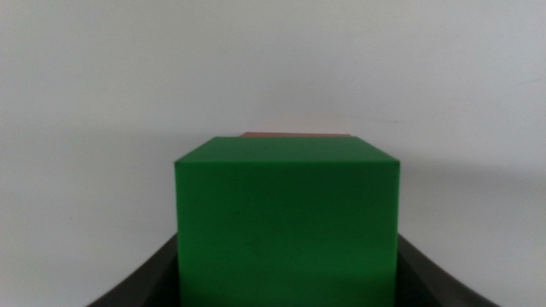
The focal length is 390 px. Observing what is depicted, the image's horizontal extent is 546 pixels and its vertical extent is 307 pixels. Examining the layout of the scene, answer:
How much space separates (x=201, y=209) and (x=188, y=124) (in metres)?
0.105

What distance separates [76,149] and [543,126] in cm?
22.3

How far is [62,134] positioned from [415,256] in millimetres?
177

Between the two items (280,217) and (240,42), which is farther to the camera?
(240,42)

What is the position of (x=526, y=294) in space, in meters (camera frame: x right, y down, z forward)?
(0.125, 0.070, 0.190)

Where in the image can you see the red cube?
[294,134]

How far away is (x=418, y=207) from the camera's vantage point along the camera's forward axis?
0.611 ft

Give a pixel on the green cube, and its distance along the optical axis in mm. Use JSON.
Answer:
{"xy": [287, 222], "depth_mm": 91}

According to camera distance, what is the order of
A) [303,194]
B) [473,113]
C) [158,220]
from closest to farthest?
1. [303,194]
2. [473,113]
3. [158,220]

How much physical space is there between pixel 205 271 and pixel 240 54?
0.115m

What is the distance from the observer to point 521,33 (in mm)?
169

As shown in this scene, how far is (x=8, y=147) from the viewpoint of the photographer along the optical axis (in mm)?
200

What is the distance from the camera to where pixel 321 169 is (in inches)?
3.52

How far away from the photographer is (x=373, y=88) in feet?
0.585

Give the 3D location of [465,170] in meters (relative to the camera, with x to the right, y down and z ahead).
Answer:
(0.090, 0.008, 0.181)

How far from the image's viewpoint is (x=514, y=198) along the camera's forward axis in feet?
0.595

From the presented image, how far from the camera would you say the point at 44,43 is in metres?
0.188

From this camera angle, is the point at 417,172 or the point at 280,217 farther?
the point at 417,172

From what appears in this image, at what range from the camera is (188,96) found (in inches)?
7.34
